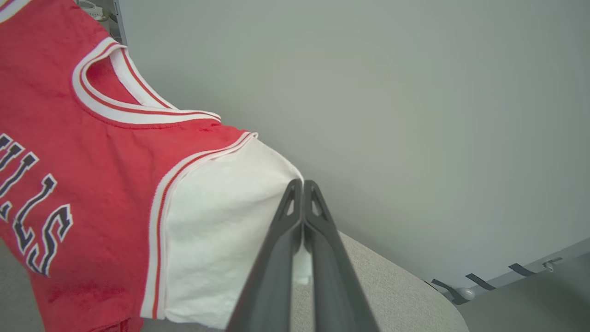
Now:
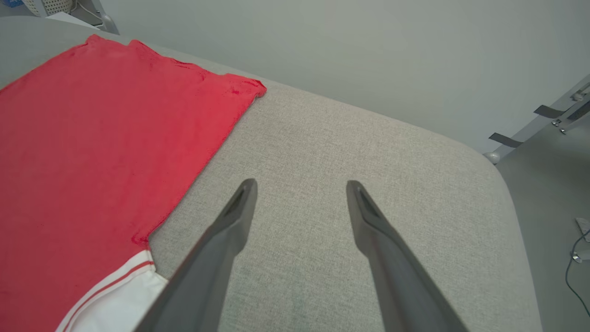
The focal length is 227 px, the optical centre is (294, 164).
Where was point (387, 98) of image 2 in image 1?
[374, 216]
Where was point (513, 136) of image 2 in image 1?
[489, 281]
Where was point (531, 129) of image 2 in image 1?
[506, 280]
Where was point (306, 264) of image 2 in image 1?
out of view
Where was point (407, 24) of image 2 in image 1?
[398, 166]
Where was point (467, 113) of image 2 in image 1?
[447, 250]
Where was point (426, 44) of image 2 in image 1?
[413, 186]
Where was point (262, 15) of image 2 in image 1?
[271, 121]
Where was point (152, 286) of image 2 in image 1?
out of view
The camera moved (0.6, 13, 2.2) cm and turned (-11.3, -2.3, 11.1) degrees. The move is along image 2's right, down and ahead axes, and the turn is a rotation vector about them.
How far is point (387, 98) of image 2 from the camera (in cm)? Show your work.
Match in image 1: (374, 216)
Lens distortion: small
Without the rotation = (374, 216) rotated by (11.3, 2.3, -11.1) degrees = (387, 154)
Shift in y = 154 − 98 = 56 px
Pixels from centre = 154 − 164 = -10 px
Depth = (focal length × move down − pixels from centre × move ahead) / shift = (227 × 13 − (-10) × 2.2) / 56 = (2951 − (-22)) / 56 = 2973 / 56 = 53.1 cm
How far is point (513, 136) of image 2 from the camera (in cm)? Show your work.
Match in image 1: (489, 281)
Lens distortion: too large to triangulate
Estimated depth ≈ 46.6 cm
